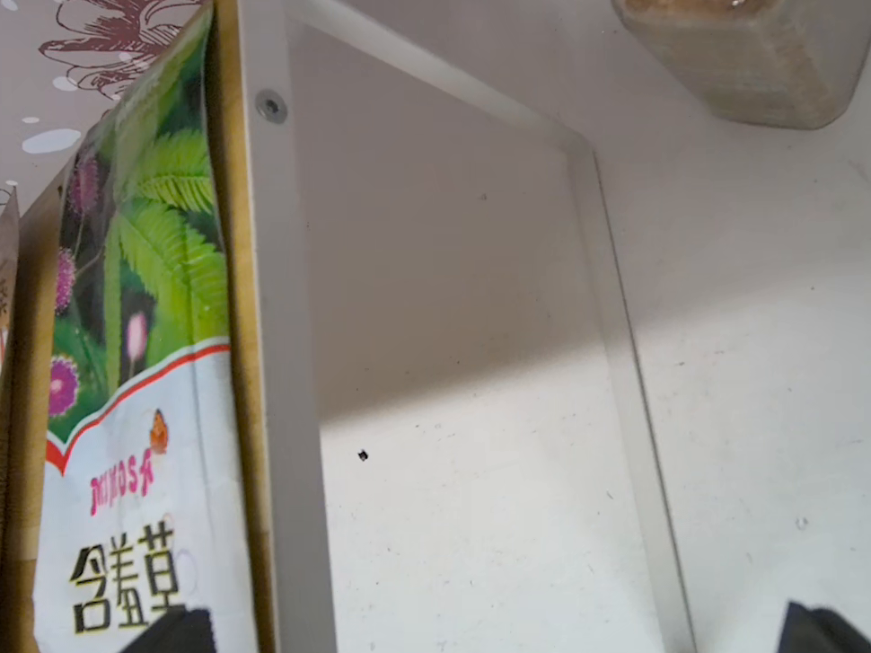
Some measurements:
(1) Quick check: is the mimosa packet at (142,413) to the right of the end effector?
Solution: No
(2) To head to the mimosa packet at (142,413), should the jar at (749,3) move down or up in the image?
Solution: Down
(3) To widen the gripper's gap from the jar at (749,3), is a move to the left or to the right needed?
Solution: Left
